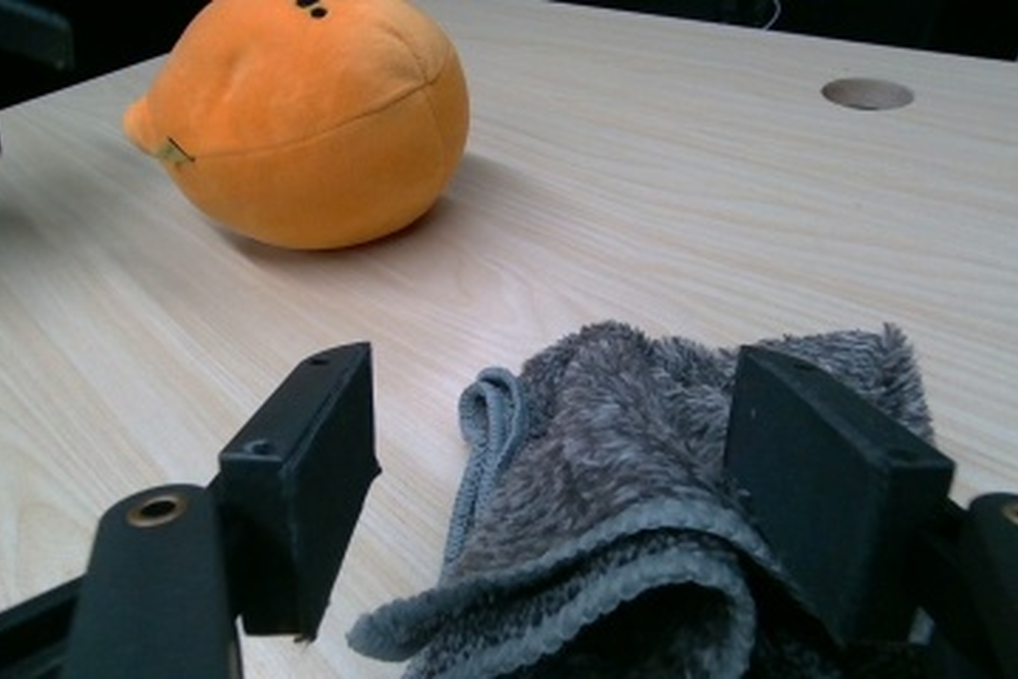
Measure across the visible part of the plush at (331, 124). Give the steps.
Real size ≈ 15.1 cm
Endpoints: (125, 124), (467, 124)
Apparent size = 467 − 125 = 342 px
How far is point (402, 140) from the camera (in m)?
0.245
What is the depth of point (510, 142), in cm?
36.2
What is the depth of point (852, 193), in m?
0.285
